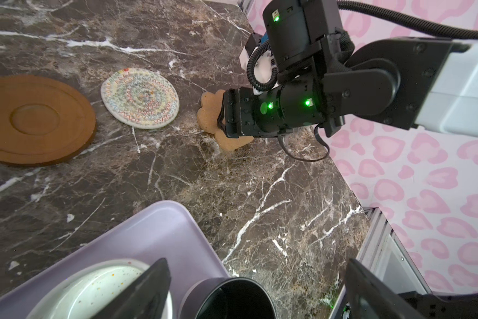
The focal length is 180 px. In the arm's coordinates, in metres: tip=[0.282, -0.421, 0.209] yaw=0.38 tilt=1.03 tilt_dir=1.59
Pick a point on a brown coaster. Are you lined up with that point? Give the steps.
Brown coaster: at (48, 120)
Spot straight below the gripper: (178, 267)
Error right in the image ≈ -0.178 m
Error up in the image ≈ 0.151 m
Image right, in the arm's axes = (cos(yaw), sin(yaw)) = (cos(0.38), sin(0.38)) = (0.929, 0.371)
Image up, in the arm's axes = (-sin(yaw), cos(yaw)) = (-0.371, 0.929)
Move = error right × image right + error up × image up = -0.178 × (0.929, 0.371) + 0.151 × (-0.371, 0.929) = (-0.221, 0.074) m
New position = tip + move = (0.282, -0.421) + (-0.221, 0.074) = (0.061, -0.347) m
Length of the move = √((-0.221)² + 0.074²) = 0.233 m
Lined up (within 0.02 m)? 0.233 ≥ 0.02, so no
